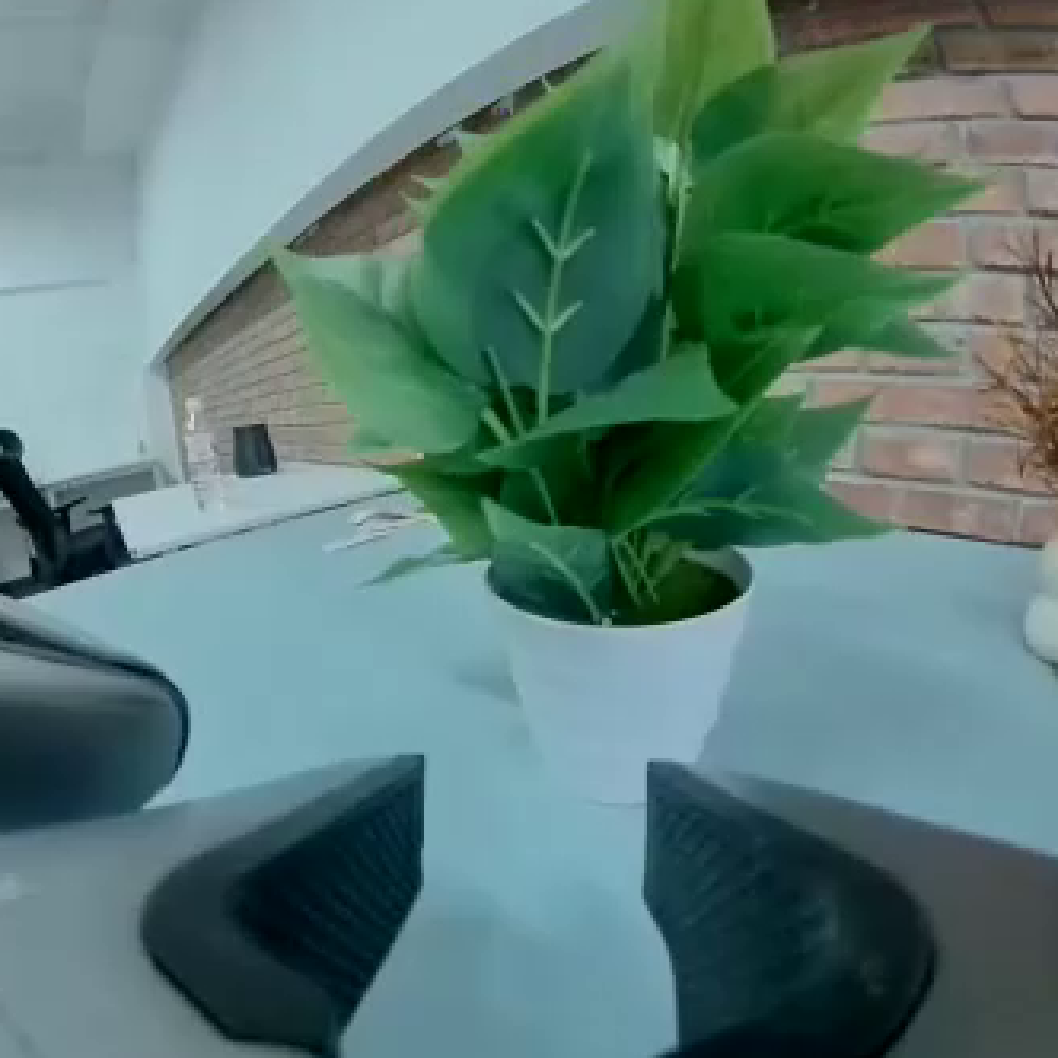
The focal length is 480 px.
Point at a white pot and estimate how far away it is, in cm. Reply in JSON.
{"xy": [613, 696], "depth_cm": 15.7}
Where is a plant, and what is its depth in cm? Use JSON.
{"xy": [613, 221], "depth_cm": 9.9}
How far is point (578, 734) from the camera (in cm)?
17.1
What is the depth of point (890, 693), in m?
0.220
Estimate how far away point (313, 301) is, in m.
0.112
